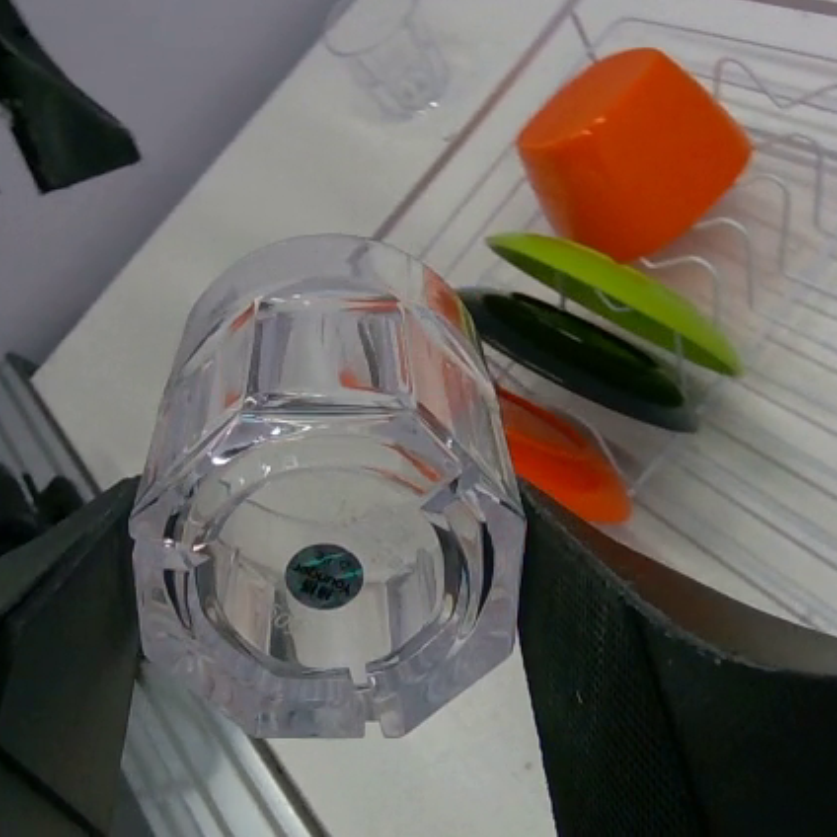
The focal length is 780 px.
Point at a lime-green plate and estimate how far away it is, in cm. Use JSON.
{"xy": [608, 289], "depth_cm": 35.3}
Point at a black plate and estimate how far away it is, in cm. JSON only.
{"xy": [551, 342], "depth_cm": 37.2}
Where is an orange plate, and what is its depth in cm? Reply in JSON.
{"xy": [557, 456], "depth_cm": 37.4}
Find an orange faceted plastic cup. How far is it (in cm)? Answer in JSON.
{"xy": [630, 151], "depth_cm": 40.0}
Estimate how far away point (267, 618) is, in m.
0.126
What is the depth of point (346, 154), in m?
0.686
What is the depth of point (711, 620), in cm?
7.9
